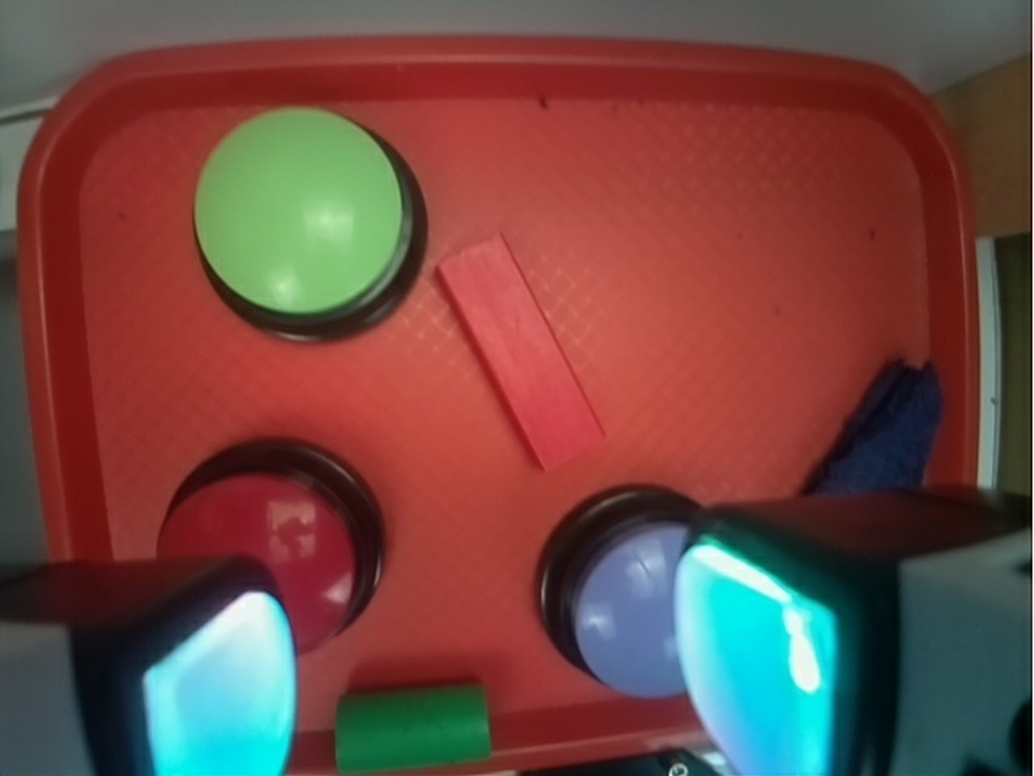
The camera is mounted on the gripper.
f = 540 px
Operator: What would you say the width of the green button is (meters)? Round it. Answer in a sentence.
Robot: The real-world width of the green button is close to 0.07 m.
